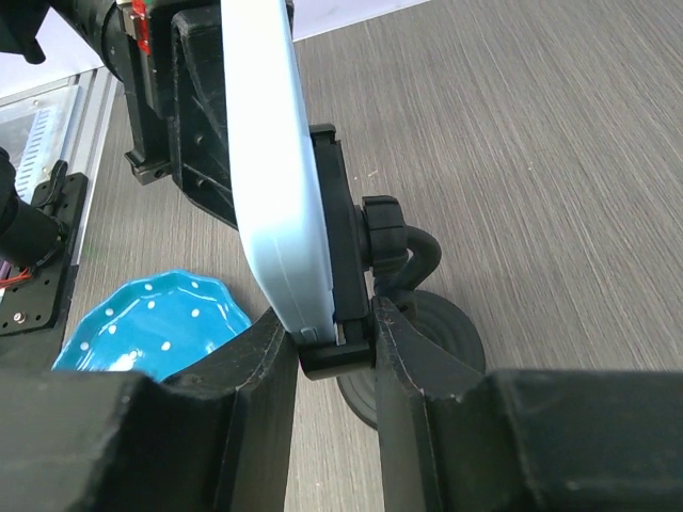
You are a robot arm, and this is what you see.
Which sits further from the lens, the point at 449,54 or the point at 609,337?
Answer:
The point at 449,54.
What is the distance between the camera and the point at 164,333?
Answer:
0.375 m.
Estimate depth: the point at 22,355.
Answer:
0.409 m.
If I'm looking through this camera, how far away is the point at 223,306?
Answer:
0.369 m.
Give me the depth of the point at 171,329.
Answer:
0.376 m.
I want to know how far the point at 45,353 is from the camera.
Answer:
0.405 m.
What's the distance between the point at 45,353 and the point at 164,333?
Answer:
0.137 m.
